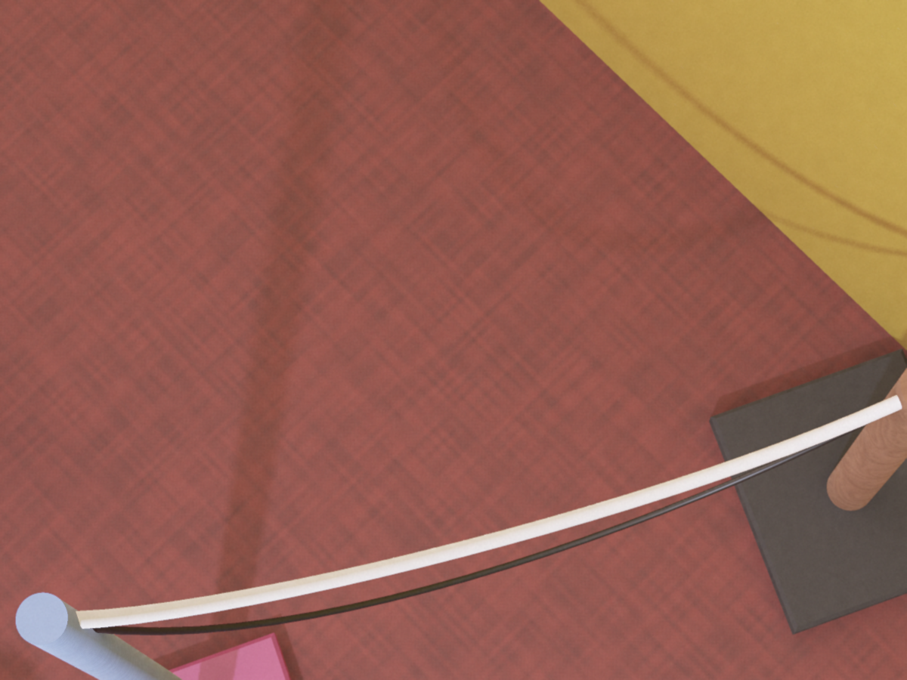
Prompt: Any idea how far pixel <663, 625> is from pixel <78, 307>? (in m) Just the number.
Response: 0.349

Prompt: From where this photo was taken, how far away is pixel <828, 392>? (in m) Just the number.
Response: 1.188

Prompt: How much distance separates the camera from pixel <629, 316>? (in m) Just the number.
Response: 1.216

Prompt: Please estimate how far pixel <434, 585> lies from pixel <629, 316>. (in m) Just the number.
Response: 0.269

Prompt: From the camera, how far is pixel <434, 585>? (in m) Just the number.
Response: 0.996

